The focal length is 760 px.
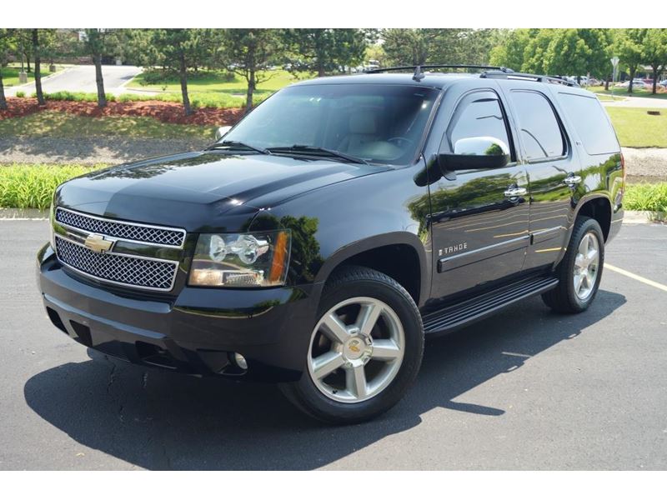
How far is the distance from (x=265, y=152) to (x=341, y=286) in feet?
4.59

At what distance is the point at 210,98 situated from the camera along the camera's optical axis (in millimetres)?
36594

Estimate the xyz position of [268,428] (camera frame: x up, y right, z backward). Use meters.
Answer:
(-1.00, -0.37, -4.22)

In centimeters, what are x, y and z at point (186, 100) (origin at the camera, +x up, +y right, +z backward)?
(636, -625, -3216)

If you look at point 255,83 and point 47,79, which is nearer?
point 255,83

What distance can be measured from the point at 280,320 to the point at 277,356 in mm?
189

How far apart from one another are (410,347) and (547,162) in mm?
2269

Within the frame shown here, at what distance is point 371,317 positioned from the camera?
4195 mm

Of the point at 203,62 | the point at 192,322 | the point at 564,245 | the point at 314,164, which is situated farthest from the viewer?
the point at 203,62

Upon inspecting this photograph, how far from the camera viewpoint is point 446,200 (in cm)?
473

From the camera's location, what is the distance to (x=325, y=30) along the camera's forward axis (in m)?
32.1

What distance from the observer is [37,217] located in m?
11.1

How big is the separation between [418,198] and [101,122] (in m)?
29.4

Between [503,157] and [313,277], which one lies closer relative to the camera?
[313,277]

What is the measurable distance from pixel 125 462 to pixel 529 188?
338 centimetres

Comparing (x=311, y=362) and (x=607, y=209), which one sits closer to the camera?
(x=311, y=362)

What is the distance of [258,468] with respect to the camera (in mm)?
3746

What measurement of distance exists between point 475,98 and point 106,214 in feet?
8.82

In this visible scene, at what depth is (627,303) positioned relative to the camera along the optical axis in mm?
7133

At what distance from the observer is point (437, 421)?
4.36 meters

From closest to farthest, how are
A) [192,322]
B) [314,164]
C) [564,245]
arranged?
[192,322] → [314,164] → [564,245]

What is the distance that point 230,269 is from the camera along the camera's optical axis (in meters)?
3.72

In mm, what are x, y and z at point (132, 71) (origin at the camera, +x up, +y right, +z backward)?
(17182, -19265, -72688)
